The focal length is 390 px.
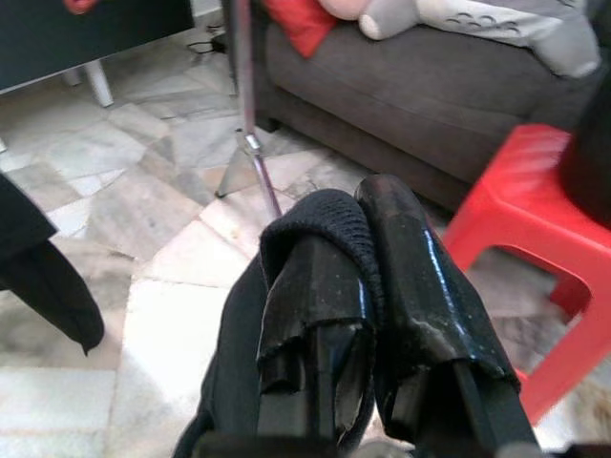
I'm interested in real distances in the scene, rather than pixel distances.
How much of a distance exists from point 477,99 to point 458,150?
113mm

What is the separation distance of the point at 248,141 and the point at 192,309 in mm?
407

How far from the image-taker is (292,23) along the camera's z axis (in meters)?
0.938

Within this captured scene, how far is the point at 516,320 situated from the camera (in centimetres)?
89.4

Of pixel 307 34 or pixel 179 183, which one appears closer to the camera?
pixel 307 34

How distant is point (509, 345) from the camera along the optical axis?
0.855m

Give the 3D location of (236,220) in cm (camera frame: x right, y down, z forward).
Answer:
(-19.7, 0.0, 108.0)

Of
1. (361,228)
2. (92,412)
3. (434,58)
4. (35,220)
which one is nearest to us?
(361,228)

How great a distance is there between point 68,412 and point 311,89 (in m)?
0.917

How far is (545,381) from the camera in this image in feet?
2.133

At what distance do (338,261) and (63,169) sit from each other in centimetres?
138.2

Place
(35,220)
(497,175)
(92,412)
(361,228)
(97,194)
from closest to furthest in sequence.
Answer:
(361,228), (35,220), (497,175), (92,412), (97,194)

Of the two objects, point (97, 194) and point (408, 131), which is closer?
point (408, 131)

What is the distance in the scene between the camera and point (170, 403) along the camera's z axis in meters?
0.755

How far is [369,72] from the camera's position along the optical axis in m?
0.910

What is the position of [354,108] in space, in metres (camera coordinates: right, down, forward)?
(0.121, -0.286, 0.985)

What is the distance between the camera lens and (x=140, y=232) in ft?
3.416

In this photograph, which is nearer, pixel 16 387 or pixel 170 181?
pixel 16 387

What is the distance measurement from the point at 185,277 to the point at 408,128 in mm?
646

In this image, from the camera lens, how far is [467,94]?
835mm

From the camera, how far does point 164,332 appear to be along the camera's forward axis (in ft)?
2.794

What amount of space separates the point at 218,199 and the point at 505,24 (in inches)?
33.07

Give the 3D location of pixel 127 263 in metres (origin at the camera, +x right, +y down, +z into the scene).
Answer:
(-0.452, 0.109, 0.970)
